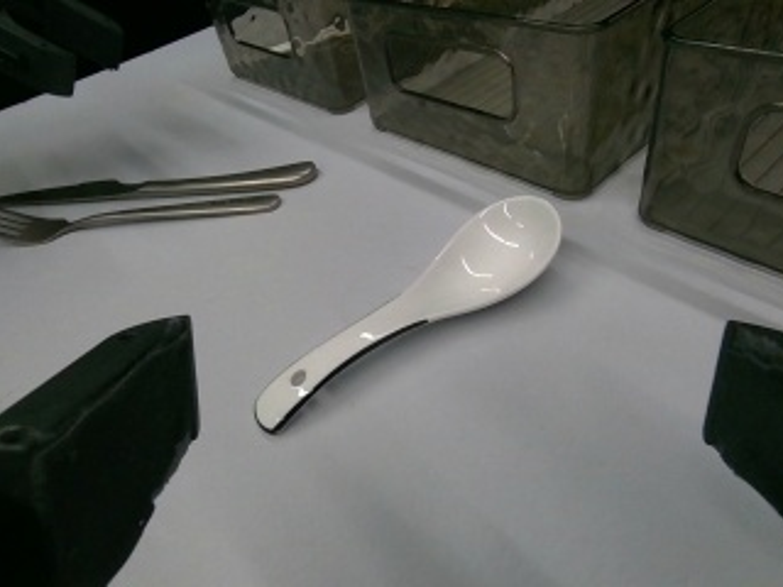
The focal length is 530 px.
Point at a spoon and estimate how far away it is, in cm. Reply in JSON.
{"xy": [497, 250], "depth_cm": 21.3}
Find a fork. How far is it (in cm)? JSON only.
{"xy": [15, 226], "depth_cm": 31.1}
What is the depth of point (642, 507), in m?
0.143
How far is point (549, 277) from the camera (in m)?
0.210
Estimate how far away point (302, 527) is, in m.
0.157
